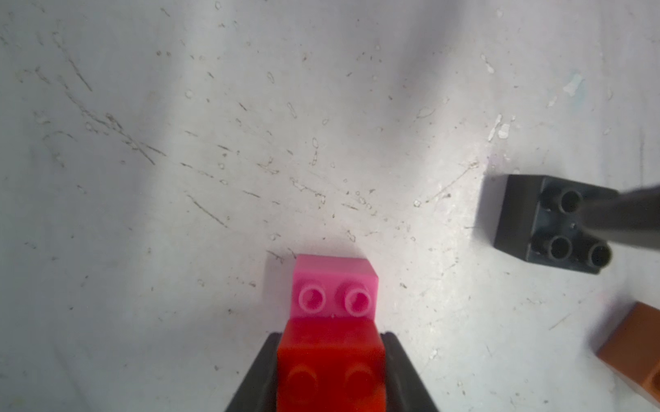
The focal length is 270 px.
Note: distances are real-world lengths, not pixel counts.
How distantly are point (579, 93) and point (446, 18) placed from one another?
0.07 metres

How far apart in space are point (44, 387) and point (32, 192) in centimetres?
7.8

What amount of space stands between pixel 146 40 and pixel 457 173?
5.40 inches

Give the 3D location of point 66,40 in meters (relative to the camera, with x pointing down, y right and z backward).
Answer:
(-0.061, -0.102, -0.106)

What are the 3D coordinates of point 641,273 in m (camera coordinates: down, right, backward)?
(0.029, 0.145, -0.126)

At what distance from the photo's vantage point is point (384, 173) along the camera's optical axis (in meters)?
0.12

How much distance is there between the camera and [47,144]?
110 mm

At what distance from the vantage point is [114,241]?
115 mm

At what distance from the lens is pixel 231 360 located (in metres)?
0.12

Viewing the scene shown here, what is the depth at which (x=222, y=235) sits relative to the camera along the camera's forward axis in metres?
0.12

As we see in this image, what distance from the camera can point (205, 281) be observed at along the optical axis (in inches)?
4.67

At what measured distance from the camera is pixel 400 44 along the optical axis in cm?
11.1

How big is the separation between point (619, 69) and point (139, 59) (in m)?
0.20

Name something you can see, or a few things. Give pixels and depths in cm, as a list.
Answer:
- pink brick (333, 287): 9.9 cm
- red brick (330, 375): 7.8 cm

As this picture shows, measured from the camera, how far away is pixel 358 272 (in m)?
0.10
